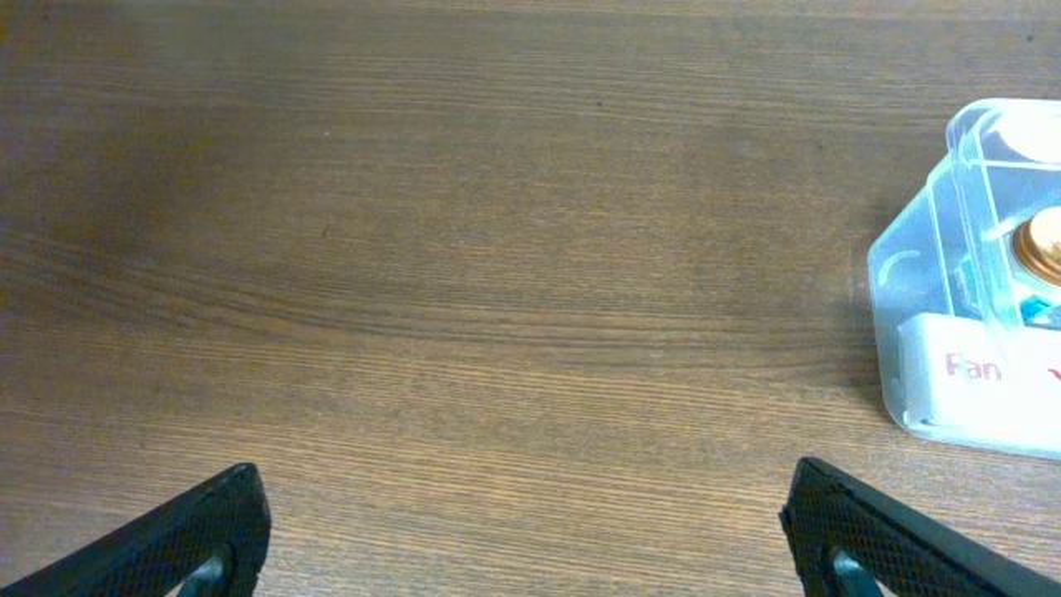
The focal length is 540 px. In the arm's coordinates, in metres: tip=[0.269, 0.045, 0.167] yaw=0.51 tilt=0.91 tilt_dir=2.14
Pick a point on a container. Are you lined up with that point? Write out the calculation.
Container: pixel (949, 375)
Where the gripper would land if lowered vertically: (555, 534)
Offset right in the image ≈ 0.185 m
Offset up in the image ≈ 0.066 m
Image right, in the arm's axes = (cos(yaw), sin(yaw)) = (cos(0.51), sin(0.51)) = (0.873, 0.488)
Image up, in the arm's axes = (-sin(yaw), cos(yaw)) = (-0.488, 0.873)
Move = offset right × image right + offset up × image up = 0.185 × (0.873, 0.488) + 0.066 × (-0.488, 0.873) = (0.129, 0.148) m
New position = tip + move = (0.269, 0.045) + (0.129, 0.148) = (0.398, 0.193) m
Distance to move = √(0.129² + 0.148²) = 0.196 m
Lined up (within 0.02 m)? 0.196 ≥ 0.02, so no
